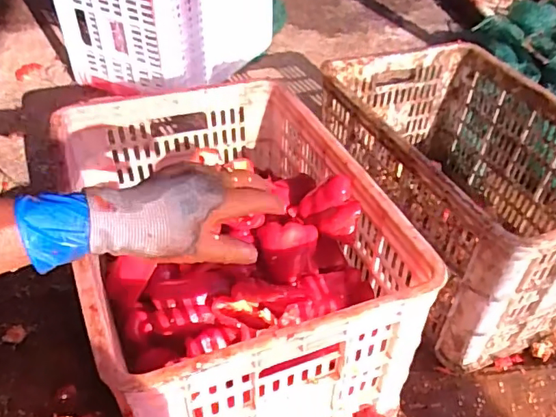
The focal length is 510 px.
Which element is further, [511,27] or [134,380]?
[511,27]

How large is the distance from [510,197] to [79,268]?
81.8cm

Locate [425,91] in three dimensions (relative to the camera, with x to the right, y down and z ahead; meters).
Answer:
(0.304, -0.242, 1.031)

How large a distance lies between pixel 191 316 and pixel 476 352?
1.392 feet

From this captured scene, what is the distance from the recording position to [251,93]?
848 millimetres

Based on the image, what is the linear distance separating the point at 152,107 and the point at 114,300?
306 mm

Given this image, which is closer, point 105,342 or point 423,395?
point 105,342

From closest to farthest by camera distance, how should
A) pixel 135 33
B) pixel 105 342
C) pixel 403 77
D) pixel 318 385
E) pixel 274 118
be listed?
pixel 105 342, pixel 318 385, pixel 274 118, pixel 403 77, pixel 135 33

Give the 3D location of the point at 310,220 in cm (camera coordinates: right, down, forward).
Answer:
(4.6, 1.7, 68.7)

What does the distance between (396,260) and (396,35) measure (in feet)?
4.134

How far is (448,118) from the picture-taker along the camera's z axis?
3.528ft

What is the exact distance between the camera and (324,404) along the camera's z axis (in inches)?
23.16

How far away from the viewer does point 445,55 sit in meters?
0.987

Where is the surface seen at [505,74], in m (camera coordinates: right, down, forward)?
(0.434, -0.257, 0.942)

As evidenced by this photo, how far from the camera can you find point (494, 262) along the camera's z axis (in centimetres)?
61.9

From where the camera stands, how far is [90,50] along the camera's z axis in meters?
1.259

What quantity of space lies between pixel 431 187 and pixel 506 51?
1.035 meters

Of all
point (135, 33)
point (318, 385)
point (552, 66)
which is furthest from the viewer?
point (552, 66)

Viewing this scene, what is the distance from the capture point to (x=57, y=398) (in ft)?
2.408

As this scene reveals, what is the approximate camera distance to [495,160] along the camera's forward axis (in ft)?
3.312

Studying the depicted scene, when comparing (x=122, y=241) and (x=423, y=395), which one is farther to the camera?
(x=423, y=395)

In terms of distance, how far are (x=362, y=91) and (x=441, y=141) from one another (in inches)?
10.15

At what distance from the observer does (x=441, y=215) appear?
68.9 cm
